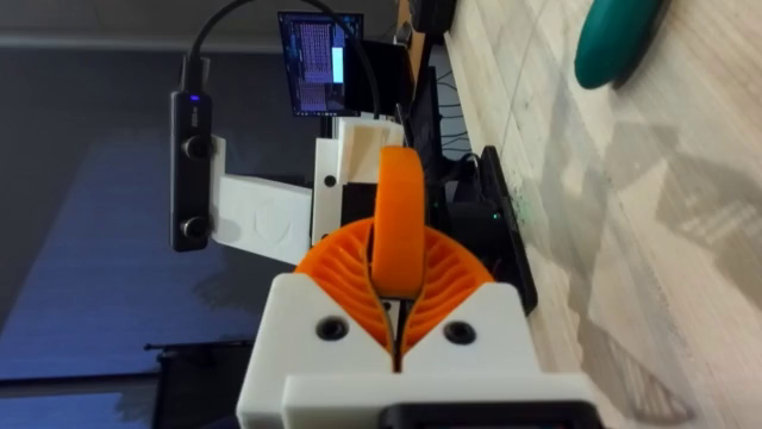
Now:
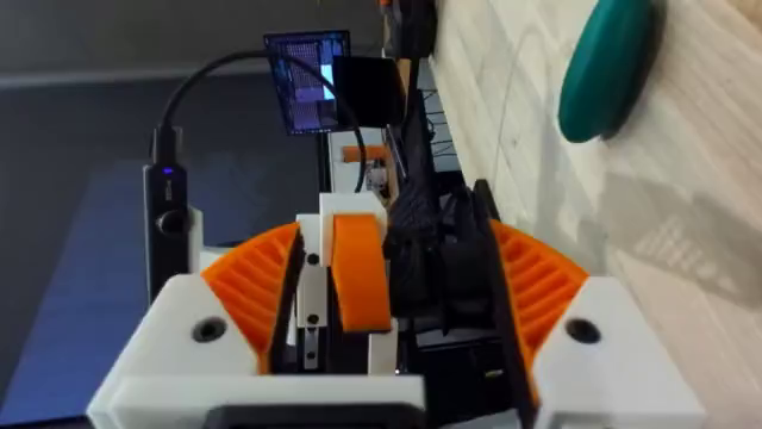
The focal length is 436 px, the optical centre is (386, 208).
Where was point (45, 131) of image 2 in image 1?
[51, 94]
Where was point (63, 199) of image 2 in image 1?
[64, 163]
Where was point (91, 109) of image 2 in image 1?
[98, 75]
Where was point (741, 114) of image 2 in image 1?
[744, 44]
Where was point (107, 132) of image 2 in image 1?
[113, 100]
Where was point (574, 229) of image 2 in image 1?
[579, 179]
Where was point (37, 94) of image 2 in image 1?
[45, 57]
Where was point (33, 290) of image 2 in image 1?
[29, 249]
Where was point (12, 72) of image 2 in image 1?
[21, 32]
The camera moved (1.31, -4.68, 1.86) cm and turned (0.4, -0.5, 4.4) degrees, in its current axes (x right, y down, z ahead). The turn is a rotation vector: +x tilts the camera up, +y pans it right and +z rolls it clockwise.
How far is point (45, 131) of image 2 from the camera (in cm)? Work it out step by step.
In image 1: (51, 94)
Lens distortion: small
Corrected for the turn = (51, 94) rotated by (-0.4, 0.5, -4.4) degrees = (50, 124)
Parallax in y = 124 - 131 = -7 px, too small to triangulate
Estimated depth: about 254.6 cm
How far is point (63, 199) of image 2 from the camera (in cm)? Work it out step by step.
In image 1: (64, 163)
Lens distortion: small
Corrected for the turn = (64, 163) rotated by (-0.4, 0.5, -4.4) degrees = (68, 191)
Parallax in y = 191 - 199 = -8 px, too small to triangulate
Estimated depth: about 232.6 cm
